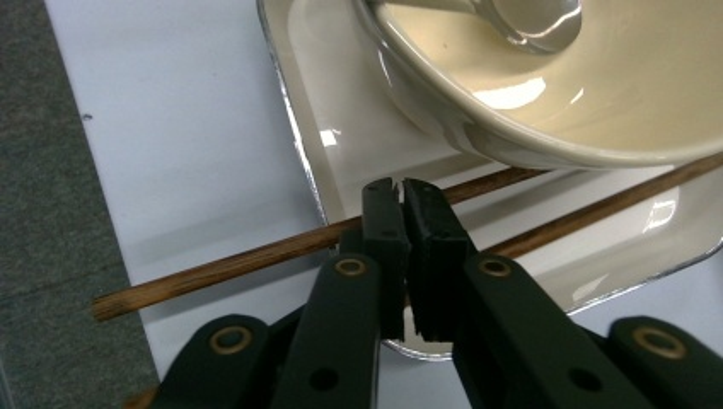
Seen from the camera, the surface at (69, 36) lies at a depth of 131 mm.
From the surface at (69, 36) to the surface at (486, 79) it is 151 mm.
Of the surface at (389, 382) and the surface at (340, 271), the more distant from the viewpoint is the surface at (389, 382).
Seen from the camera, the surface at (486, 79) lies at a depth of 134 mm.
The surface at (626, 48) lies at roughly 127 mm from the camera.
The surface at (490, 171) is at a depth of 140 mm.
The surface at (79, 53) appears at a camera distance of 131 mm.
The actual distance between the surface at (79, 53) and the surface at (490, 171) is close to 155 mm.
